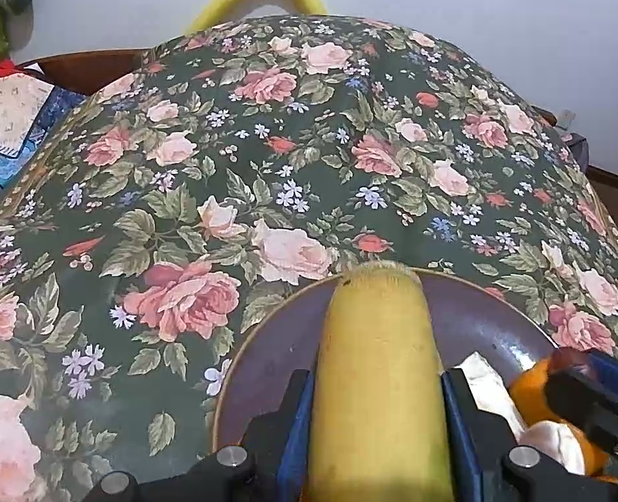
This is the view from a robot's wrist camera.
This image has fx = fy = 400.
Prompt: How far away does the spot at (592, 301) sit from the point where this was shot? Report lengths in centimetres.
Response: 26.3 cm or so.

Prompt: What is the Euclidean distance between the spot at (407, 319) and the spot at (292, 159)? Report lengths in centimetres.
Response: Approximately 22.8 cm.

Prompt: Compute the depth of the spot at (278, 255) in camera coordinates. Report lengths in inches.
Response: Its depth is about 9.8 in.

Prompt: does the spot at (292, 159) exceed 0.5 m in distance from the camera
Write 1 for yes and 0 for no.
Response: 0

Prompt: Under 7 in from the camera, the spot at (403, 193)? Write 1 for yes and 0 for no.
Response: 0

